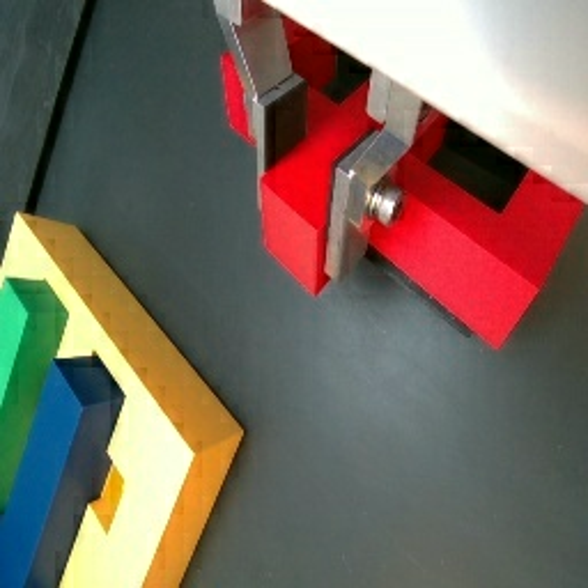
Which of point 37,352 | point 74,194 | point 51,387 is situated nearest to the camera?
point 51,387

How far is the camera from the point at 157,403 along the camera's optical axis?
8.39 inches

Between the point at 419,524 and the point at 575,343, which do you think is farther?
the point at 419,524

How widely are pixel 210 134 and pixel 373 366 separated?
17.5cm

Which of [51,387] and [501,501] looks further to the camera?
[51,387]

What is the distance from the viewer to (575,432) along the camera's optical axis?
166 millimetres

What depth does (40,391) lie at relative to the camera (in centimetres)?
26.2

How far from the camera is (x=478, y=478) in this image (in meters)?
0.18

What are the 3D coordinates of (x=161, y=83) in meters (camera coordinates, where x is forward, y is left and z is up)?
(0.298, 0.104, 0.133)

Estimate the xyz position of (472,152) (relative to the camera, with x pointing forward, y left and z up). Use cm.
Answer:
(18.1, -9.4, 5.5)

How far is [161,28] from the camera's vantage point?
300 millimetres

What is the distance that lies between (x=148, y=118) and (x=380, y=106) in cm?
25.0

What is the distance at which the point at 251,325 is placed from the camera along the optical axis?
24.9 centimetres

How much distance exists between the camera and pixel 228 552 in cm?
25.0

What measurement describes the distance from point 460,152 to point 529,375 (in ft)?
0.30

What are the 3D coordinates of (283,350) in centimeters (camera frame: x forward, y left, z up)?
(23.7, 0.2, -2.6)

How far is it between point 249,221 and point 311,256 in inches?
4.56

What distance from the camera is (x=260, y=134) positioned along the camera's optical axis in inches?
5.68

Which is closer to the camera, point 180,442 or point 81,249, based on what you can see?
point 180,442

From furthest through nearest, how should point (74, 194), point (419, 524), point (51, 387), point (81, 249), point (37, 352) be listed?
1. point (74, 194)
2. point (81, 249)
3. point (37, 352)
4. point (51, 387)
5. point (419, 524)

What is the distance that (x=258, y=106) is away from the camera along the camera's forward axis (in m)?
0.14

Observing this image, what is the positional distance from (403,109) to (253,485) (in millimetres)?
201

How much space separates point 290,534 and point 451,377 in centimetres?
12.4
